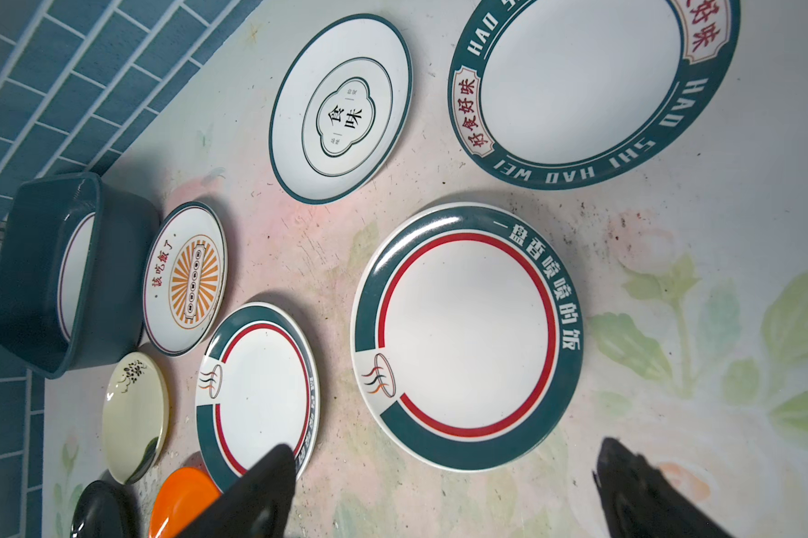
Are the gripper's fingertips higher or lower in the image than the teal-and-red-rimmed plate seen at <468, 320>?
lower
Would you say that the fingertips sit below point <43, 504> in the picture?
no
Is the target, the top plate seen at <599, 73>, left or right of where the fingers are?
right
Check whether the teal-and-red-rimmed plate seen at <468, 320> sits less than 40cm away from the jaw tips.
yes
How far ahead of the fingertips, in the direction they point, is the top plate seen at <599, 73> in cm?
20.1
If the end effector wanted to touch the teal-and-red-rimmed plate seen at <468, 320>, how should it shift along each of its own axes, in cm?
right: 2.5; down: 4.9; forward: 14.4
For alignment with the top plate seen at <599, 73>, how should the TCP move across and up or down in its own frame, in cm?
right: 11.9; up: 11.3
